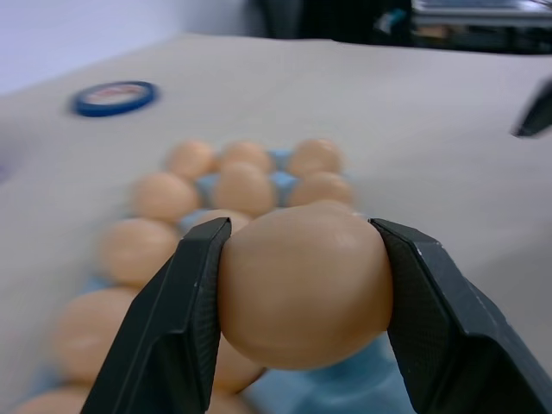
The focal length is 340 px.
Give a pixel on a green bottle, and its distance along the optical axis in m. No green bottle in view, so I can't say.
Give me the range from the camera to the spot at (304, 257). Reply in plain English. I'd estimate 0.079m.
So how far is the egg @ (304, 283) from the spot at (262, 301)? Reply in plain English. Approximately 0.010m.
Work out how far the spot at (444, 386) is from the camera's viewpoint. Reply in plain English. 0.064m, roughly.
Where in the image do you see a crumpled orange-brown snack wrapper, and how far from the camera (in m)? I can't see the crumpled orange-brown snack wrapper here.
